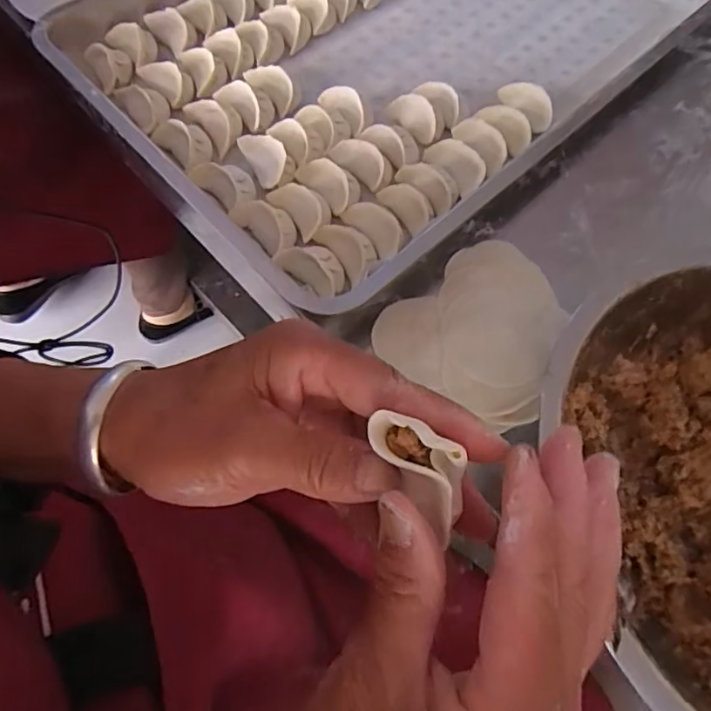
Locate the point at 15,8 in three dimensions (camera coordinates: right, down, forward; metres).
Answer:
(-0.334, -0.343, 0.505)

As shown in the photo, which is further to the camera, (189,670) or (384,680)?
(189,670)

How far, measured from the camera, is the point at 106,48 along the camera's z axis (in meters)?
0.475

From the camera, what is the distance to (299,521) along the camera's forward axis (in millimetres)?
432

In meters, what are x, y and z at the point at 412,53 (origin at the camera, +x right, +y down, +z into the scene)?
(0.058, -0.310, 0.526)

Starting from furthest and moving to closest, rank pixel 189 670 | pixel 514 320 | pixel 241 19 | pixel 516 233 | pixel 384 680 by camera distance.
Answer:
pixel 241 19 → pixel 516 233 → pixel 514 320 → pixel 189 670 → pixel 384 680

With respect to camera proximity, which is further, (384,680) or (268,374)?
(268,374)

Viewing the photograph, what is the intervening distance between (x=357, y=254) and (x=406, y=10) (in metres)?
0.334

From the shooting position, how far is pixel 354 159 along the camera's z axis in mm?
446

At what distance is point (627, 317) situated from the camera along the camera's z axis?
14.01 inches

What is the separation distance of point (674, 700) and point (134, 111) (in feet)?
1.702

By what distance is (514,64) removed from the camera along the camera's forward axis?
51.7cm

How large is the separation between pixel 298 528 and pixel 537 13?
1.864 ft

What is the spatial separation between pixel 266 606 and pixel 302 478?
204mm

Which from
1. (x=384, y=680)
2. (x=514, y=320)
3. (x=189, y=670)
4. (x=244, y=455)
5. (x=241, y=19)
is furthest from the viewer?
(x=241, y=19)

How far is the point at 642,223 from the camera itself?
18.00 inches

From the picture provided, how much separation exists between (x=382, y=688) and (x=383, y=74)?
505mm

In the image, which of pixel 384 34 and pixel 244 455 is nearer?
pixel 244 455

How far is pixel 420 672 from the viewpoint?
6.79 inches

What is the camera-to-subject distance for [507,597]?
168mm

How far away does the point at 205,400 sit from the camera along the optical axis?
203 millimetres

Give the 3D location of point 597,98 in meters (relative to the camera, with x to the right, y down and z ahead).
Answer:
(0.208, -0.223, 0.448)

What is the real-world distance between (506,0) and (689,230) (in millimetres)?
333
